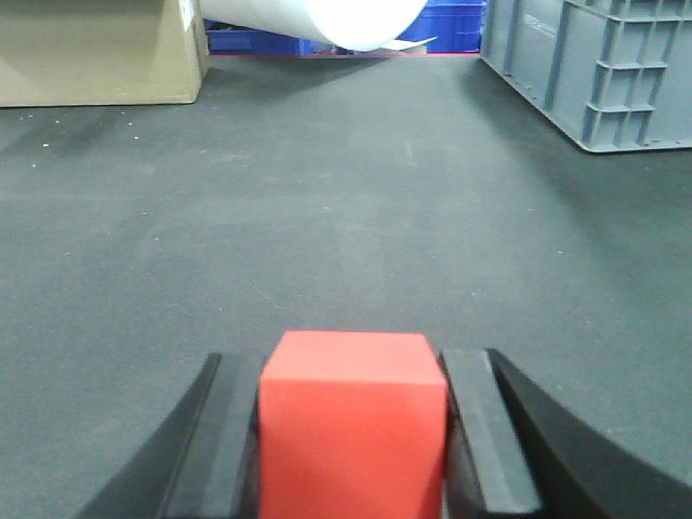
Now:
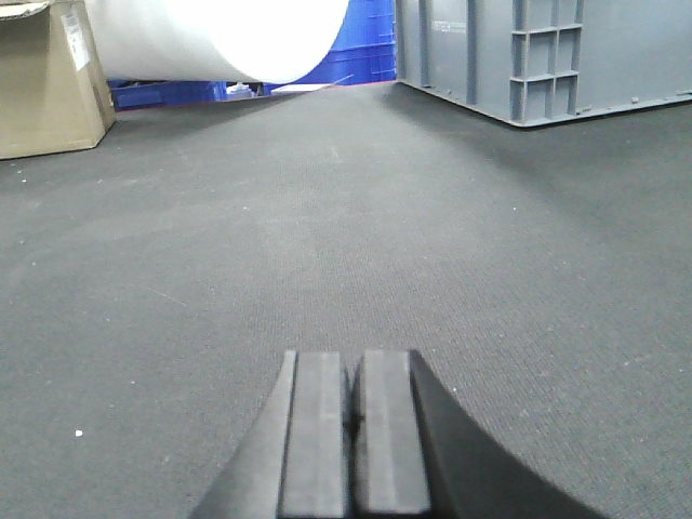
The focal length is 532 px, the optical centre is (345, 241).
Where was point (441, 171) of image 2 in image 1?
[503, 193]
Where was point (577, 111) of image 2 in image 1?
[646, 142]
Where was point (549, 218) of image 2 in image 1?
[587, 270]
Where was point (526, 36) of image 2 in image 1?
[609, 69]
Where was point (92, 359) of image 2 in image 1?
[211, 346]
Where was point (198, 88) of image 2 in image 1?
[285, 38]
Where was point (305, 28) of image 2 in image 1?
out of view
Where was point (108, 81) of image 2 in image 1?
[204, 22]
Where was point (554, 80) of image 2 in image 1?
[628, 113]
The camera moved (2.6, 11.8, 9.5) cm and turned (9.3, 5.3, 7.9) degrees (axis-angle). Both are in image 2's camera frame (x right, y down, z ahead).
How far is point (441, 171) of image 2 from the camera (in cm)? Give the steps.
Same point in image 1: (503, 193)
Lens distortion: small
With the camera's turn undone = (503, 193) rotated by (-9.3, -5.3, -7.9) degrees = (448, 262)
Shift in y = 262 - 171 = 91 px
Pixels from centre = 262 - 241 = 21 px
Depth = (focal length × move down - pixels from centre × move ahead) / shift = (532 × 11.8 - 21 × 9.5) / 91 = (6277.6 - 199.5) / 91 = 6078.1 / 91 = 66.8 cm
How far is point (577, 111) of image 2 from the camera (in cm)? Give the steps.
Same point in image 1: (646, 142)
Lens distortion: small
With the camera's turn undone = (646, 142) rotated by (-9.3, -5.3, -7.9) degrees = (569, 197)
Shift in y = 197 - 111 = 86 px
Pixels from centre = 197 - 241 = -44 px
Depth = (focal length × move down - pixels from centre × move ahead) / shift = (532 × 11.8 - (-44) × 9.5) / 86 = (6277.6 - (-418)) / 86 = 6695.6 / 86 = 77.9 cm
